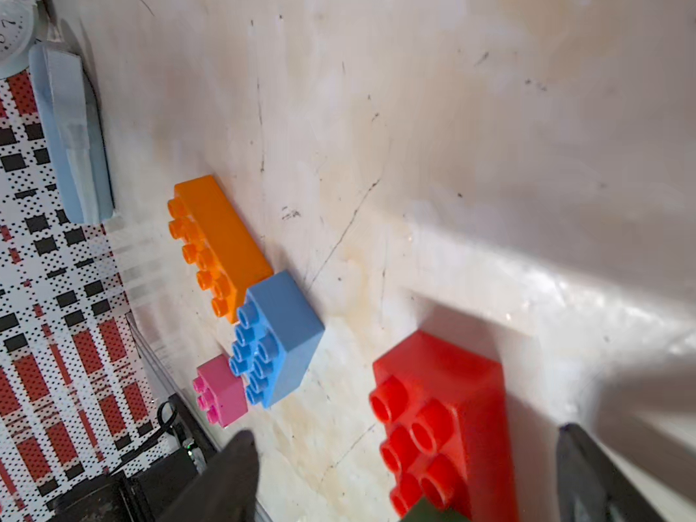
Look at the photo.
the pink square is the destination; in depth from the camera, the blue brick at (x=277, y=322) goes farther
For the pink square to line up with the gripper, a person would need to move it in this view to the right.
Compared with the blue brick at (x=277, y=322), the jaws are further to the right in the image.
